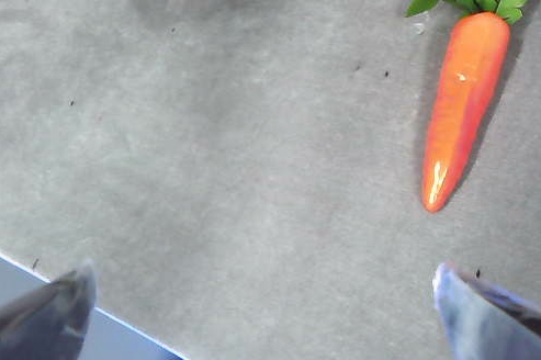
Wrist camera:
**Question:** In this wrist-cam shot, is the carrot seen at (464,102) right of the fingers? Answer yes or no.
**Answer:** Yes.

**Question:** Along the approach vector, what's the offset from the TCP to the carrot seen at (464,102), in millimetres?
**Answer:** Still 208mm.

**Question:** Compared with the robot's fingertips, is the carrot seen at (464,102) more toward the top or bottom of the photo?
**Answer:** The carrot seen at (464,102) is closer to the top edge than the robot's fingertips.

